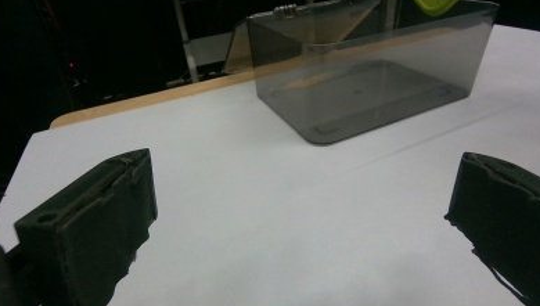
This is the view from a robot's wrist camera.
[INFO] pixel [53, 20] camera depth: 164.8 cm
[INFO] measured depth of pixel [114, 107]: 46.7 cm
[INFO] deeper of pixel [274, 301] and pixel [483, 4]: pixel [483, 4]
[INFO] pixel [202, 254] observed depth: 20.5 cm
